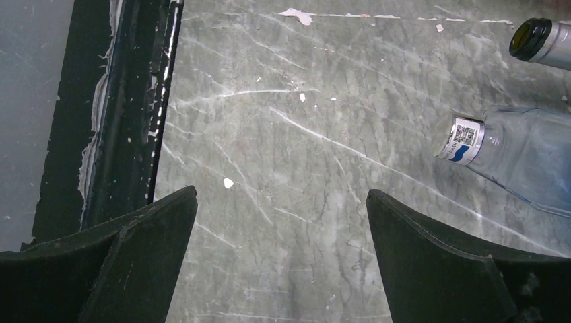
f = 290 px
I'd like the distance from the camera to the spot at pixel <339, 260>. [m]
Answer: roughly 0.255 metres
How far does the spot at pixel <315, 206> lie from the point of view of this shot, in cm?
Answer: roughly 26.3 centimetres
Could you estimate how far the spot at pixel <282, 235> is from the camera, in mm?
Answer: roughly 263 millimetres
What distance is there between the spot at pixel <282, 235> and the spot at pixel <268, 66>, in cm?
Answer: roughly 16.1 centimetres
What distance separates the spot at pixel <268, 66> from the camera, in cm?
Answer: roughly 28.3 centimetres
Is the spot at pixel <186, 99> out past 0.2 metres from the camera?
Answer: yes
